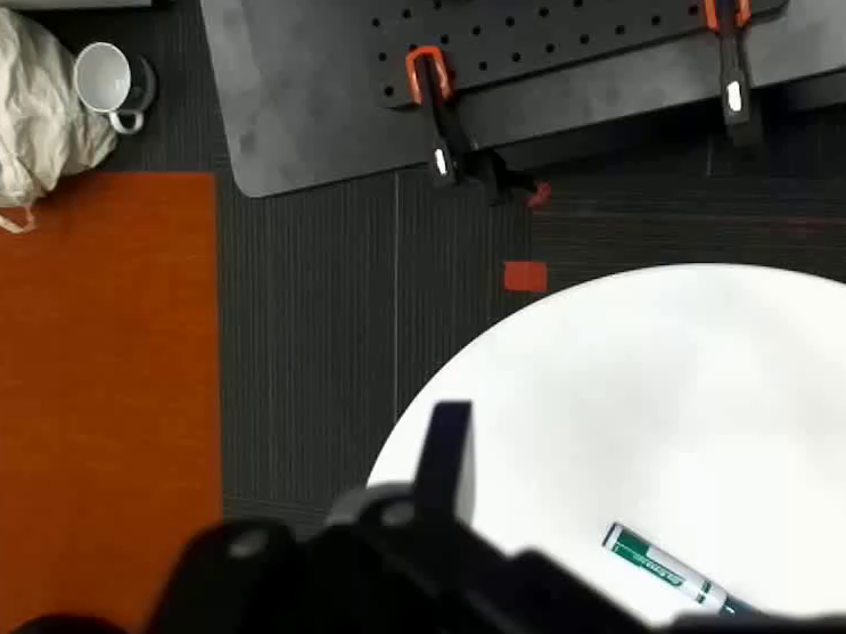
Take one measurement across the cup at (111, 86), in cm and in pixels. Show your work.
True size ≈ 10.4 cm
Opposite edges: (100, 112), (125, 55)
Size in the image = √((125 - 100)² + (112 - 55)²) = 62 px
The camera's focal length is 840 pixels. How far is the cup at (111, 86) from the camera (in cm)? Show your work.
Distance from the camera = focal length × true size / size in the image = 840 × 10.4 / 62 = 140.9 cm
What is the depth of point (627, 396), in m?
0.619
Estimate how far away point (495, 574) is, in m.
0.095
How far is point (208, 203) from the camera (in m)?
1.428
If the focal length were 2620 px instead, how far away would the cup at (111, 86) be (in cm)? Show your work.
Distance from the camera = focal length × true size / size in the image = 2620 × 10.4 / 62 = 439.5 cm
